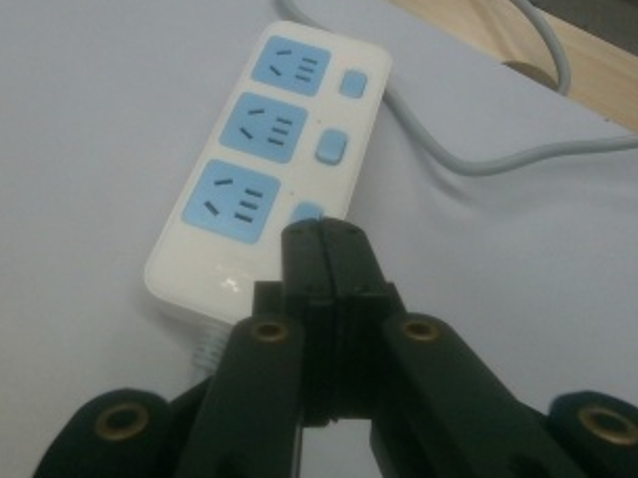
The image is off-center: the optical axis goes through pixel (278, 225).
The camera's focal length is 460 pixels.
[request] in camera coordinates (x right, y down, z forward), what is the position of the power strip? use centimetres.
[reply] [0.1, -3.0, 20.8]
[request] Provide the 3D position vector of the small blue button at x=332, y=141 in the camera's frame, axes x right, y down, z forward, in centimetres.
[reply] [2.5, -3.9, 21.3]
